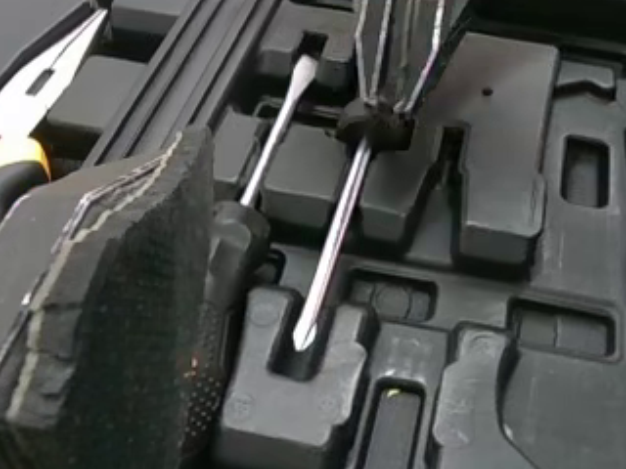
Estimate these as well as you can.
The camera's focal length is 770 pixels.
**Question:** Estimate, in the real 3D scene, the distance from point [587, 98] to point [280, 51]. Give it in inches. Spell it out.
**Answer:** four inches

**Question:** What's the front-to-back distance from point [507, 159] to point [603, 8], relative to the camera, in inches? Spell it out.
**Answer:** two inches

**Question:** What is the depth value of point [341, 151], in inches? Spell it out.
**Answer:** nine inches

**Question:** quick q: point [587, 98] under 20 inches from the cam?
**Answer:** yes

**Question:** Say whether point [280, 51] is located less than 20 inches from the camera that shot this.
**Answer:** yes

